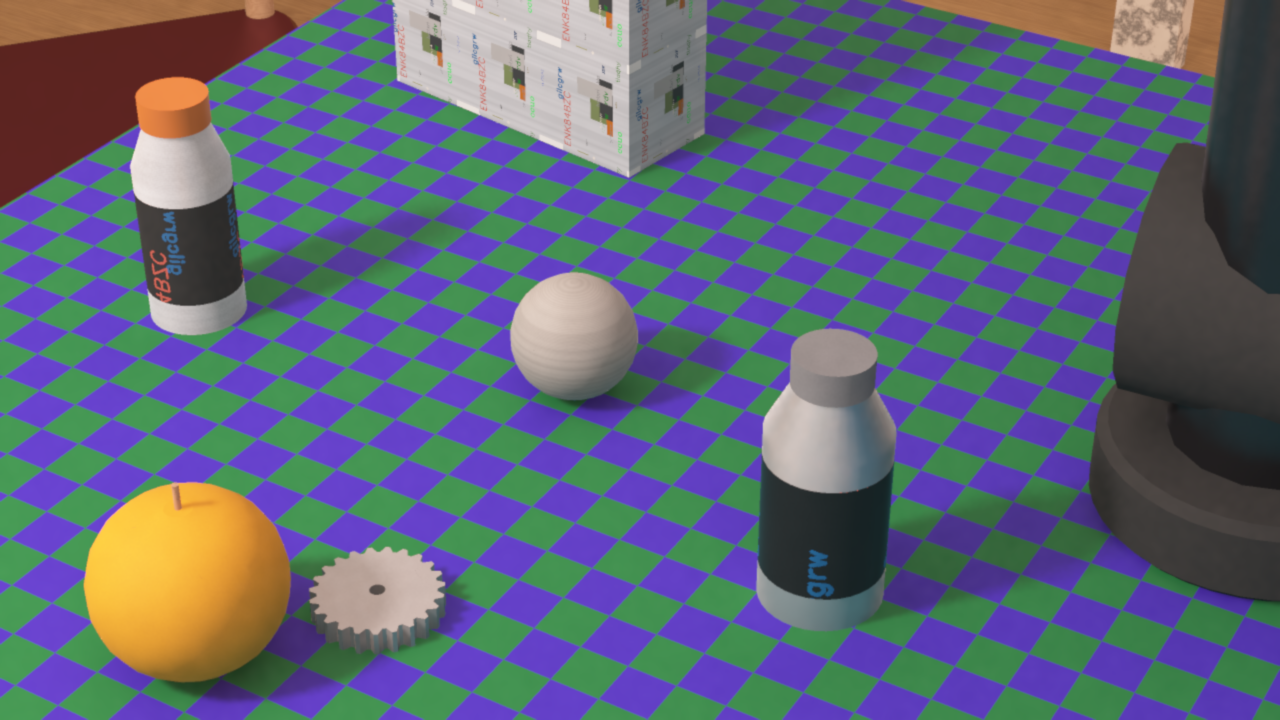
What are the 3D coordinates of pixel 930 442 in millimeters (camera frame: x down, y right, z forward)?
(34, 119, 928)

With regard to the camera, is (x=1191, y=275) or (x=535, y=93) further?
(x=535, y=93)

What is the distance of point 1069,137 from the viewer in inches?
45.01

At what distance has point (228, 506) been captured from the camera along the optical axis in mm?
790

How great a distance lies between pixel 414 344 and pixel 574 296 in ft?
0.320

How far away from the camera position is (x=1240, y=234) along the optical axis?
79.2 cm

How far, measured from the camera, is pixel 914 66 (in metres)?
1.208

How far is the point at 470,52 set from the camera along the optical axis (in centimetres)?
114.3

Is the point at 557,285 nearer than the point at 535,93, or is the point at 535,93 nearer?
the point at 557,285

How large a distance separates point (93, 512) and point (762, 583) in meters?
0.265

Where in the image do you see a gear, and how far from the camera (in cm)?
(377,600), 83.0 cm

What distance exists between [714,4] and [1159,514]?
0.520 meters

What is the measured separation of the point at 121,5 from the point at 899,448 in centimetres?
261.5

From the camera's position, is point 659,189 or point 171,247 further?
point 659,189

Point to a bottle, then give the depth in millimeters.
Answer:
(186, 211), 958 millimeters

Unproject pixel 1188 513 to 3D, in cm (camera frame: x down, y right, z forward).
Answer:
(5.6, 20.2, 83.6)

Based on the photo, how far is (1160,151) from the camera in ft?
3.713

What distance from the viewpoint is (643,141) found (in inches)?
43.50

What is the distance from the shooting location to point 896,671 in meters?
0.813
